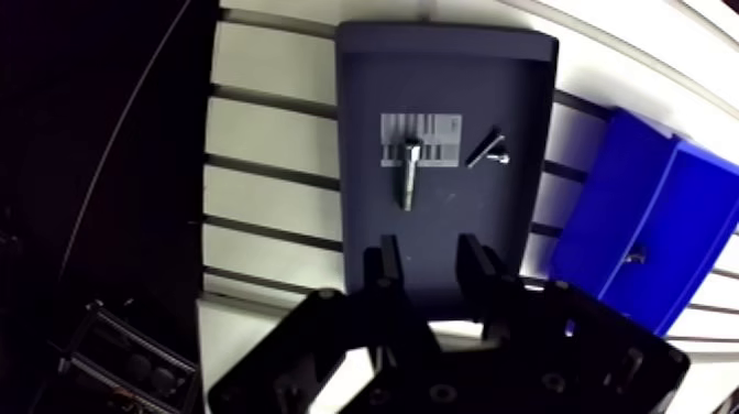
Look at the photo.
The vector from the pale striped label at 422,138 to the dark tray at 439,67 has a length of 5 centimetres.
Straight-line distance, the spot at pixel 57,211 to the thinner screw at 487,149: 175 centimetres.
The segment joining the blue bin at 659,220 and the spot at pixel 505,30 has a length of 22 centimetres.
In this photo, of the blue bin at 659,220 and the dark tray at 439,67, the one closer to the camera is the dark tray.
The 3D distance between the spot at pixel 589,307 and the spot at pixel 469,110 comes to 16 centimetres.
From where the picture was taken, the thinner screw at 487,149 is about 26 centimetres away.
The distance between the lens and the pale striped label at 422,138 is 26 centimetres.
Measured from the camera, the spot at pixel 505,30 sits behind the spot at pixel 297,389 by 11 centimetres.
